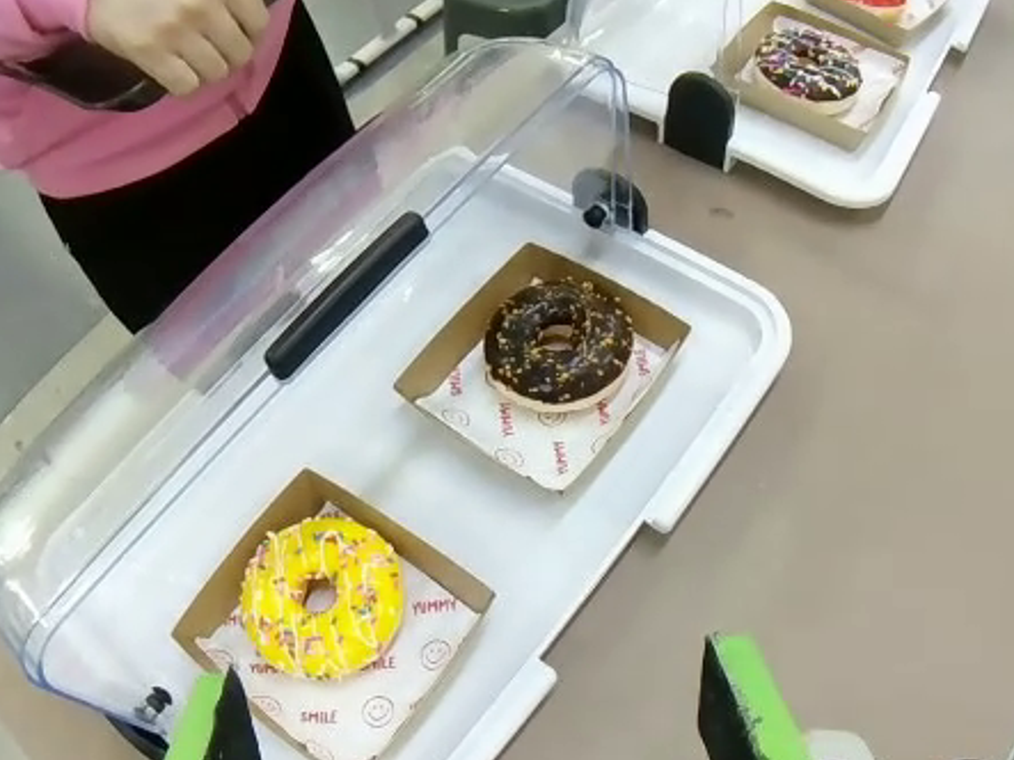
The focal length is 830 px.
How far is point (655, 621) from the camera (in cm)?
44.9
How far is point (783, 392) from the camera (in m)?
0.51
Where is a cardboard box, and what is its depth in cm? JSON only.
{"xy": [898, 35], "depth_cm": 62.4}
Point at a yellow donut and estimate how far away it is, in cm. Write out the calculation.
Location: (333, 642)
Edges: (321, 518), (321, 678)
Apparent span = 678 - 518 = 160 px
Physical span ≈ 9.2 cm
Depth = focal length · physical span / apparent span = 830 · 9.2 / 160 = 47.7 cm
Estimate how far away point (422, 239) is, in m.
0.36
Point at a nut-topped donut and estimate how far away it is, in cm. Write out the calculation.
Location: (557, 339)
Edges: (484, 345), (632, 345)
Apparent span = 632 - 484 = 148 px
Physical span ≈ 9.3 cm
Depth = focal length · physical span / apparent span = 830 · 9.3 / 148 = 52.2 cm
